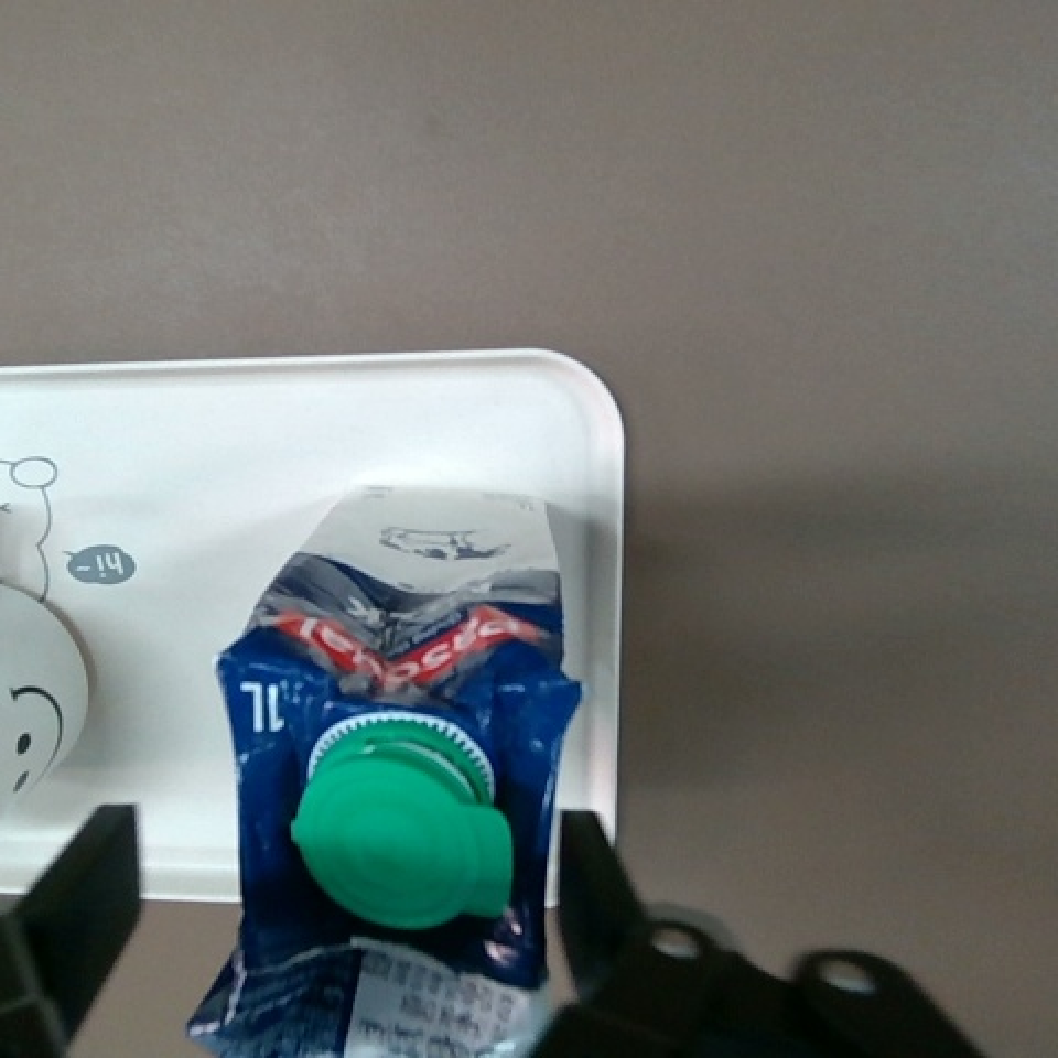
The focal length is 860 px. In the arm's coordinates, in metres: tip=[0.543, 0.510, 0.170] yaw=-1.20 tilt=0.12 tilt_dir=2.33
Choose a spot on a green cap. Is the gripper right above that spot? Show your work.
Green cap: at (402, 838)
Going straight down, the gripper lands at: (355, 842)
Error right in the image ≈ 0.011 m
Error up in the image ≈ 0.013 m
Image right, in the arm's axes = (cos(yaw), sin(yaw)) = (cos(-1.20), sin(-1.20)) = (0.362, -0.932)
Image up, in the arm's axes = (-sin(yaw), cos(yaw)) = (0.932, 0.362)
Move = error right × image right + error up × image up = 0.011 × (0.362, -0.932) + 0.013 × (0.932, 0.362) = (0.016, -0.006) m
Goal = tip + move = (0.543, 0.510) + (0.016, -0.006) = (0.559, 0.504) m
Length of the move = √(0.016² + (-0.006)²) = 0.017 m
Lined up (within 0.02 m)? 0.017 < 0.02, so yes
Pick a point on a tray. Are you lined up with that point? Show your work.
Tray: at (137, 494)
Going straight down, the gripper lands at: (355, 842)
Error right in the image ≈ -0.112 m
Error up in the image ≈ 0.048 m
Image right, in the arm's axes = (cos(yaw), sin(yaw)) = (cos(-1.20), sin(-1.20)) = (0.362, -0.932)
Image up, in the arm's axes = (-sin(yaw), cos(yaw)) = (0.932, 0.362)
Move = error right × image right + error up × image up = -0.112 × (0.362, -0.932) + 0.048 × (0.932, 0.362) = (0.004, 0.122) m
Goal = tip + move = (0.543, 0.510) + (0.004, 0.122) = (0.547, 0.632) m
Length of the move = √(0.004² + 0.122²) = 0.122 m
Lined up (within 0.02 m)? 0.122 ≥ 0.02, so no
